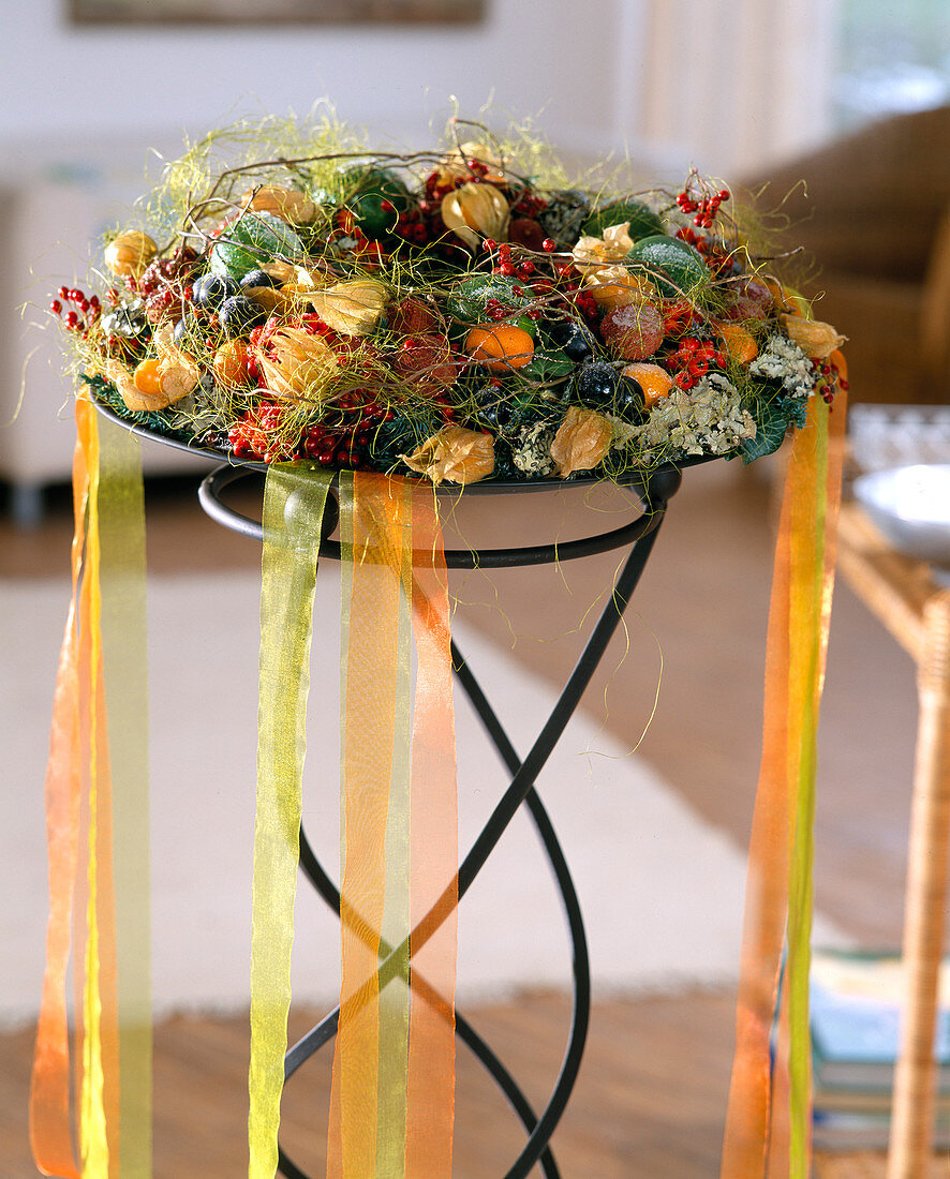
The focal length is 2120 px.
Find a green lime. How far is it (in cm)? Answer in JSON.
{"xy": [254, 244], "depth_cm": 135.9}
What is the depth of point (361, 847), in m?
1.31
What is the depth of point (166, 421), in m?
1.34
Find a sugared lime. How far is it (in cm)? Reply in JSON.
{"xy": [670, 264], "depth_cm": 134.3}
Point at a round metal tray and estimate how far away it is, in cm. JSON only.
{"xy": [442, 491], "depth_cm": 128.5}
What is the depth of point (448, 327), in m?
1.28
